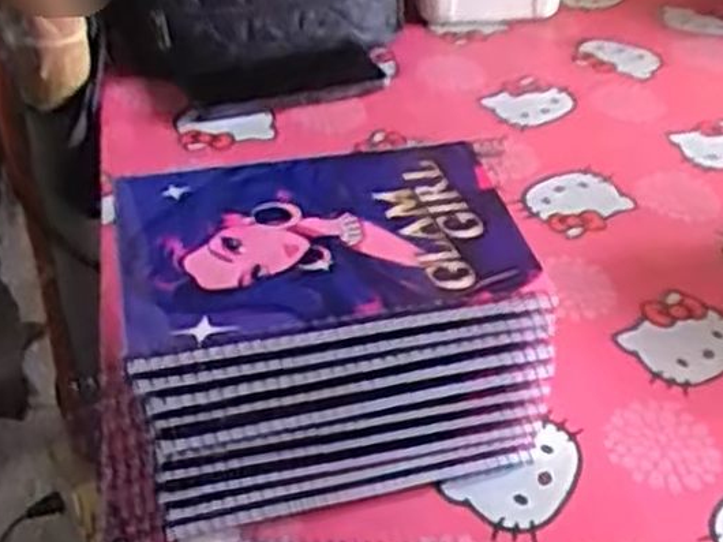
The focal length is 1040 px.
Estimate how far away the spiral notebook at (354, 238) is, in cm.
52.6
